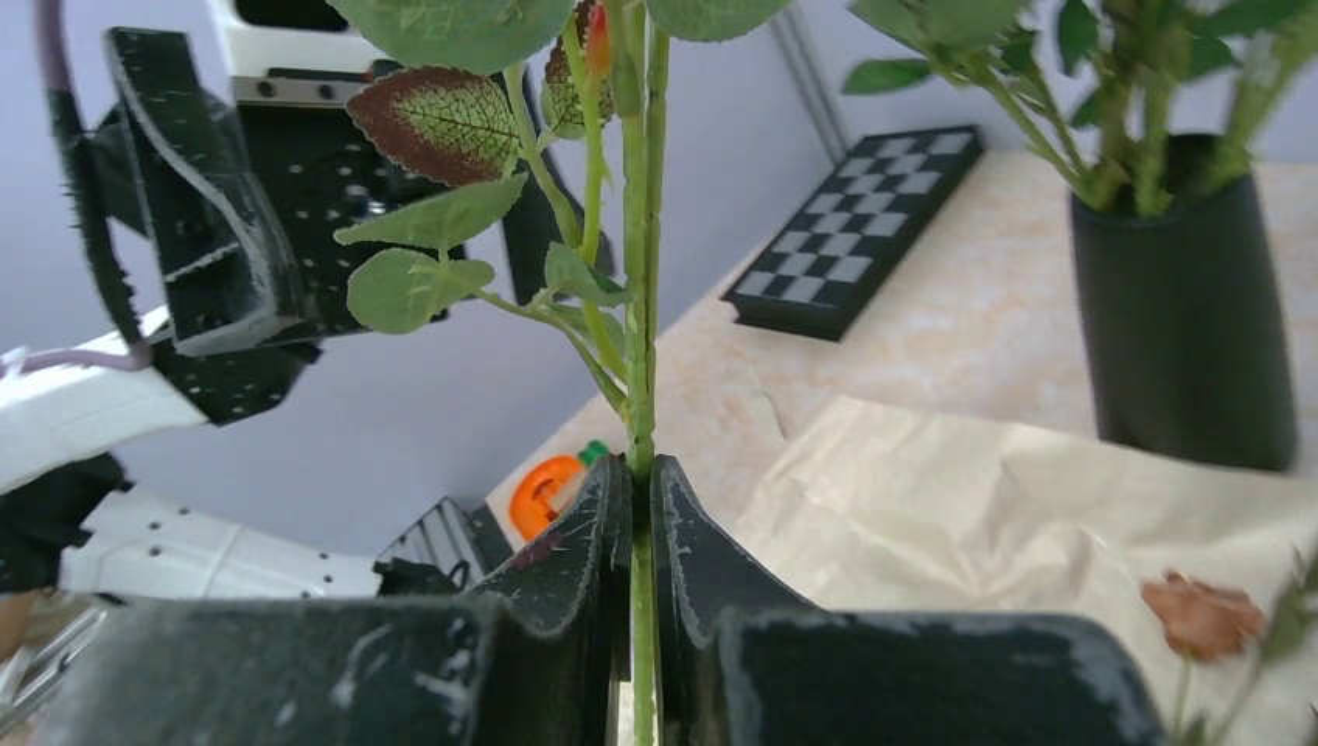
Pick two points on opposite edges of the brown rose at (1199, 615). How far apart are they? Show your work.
Real size: about 3.8 cm
Edges: (1189, 657), (1208, 585)
Size in pixels = sqrt((1208 - 1189)^2 + (657 - 585)^2) = 74 px
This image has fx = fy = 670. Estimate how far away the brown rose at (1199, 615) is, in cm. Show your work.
Distance = focal length * real size / size in pixels = 670 * 3.8 / 74 = 34.4 cm
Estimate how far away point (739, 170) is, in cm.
91.6
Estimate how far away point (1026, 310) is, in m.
0.58
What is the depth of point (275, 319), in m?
0.17
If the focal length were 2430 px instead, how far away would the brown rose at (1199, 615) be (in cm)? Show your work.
Distance = focal length * real size / size in pixels = 2430 * 3.8 / 74 = 124.8 cm
